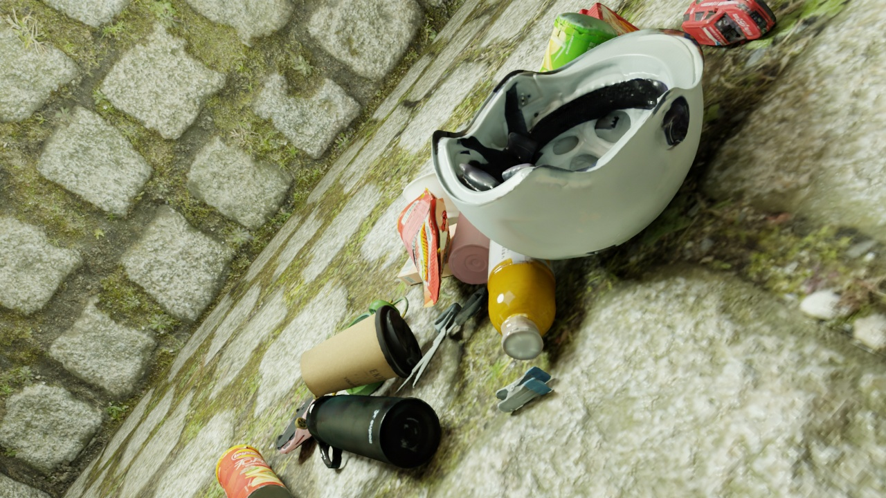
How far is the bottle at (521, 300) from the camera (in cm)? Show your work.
Edge pixels: (521, 254), (520, 360)
True span ≈ 10.7 cm
Apparent span = √((521 - 520)² + (360 - 254)²) = 106 px
Focal length ≈ 640 px
Distance = focal length · true span / apparent span = 640 · 10.7 / 106 = 64.6 cm
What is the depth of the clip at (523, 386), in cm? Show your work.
Edge pixels: (498, 404), (551, 376)
True span ≈ 5.4 cm
Apparent span = √((551 - 498)² + (404 - 376)²) = 60 px
Distance = focal length · true span / apparent span = 640 · 5.4 / 60 = 57.6 cm
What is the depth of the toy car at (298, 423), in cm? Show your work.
Edge pixels: (315, 399), (279, 452)
True span ≈ 9.4 cm
Apparent span = √((315 - 279)² + (452 - 399)²) = 64 px
Distance = focal length · true span / apparent span = 640 · 9.4 / 64 = 94.0 cm
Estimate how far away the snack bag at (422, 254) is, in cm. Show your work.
Edge pixels: (404, 208), (437, 302)
True span ≈ 12.6 cm
Apparent span = √((437 - 404)² + (302 - 208)²) = 100 px
Distance = focal length · true span / apparent span = 640 · 12.6 / 100 = 80.6 cm
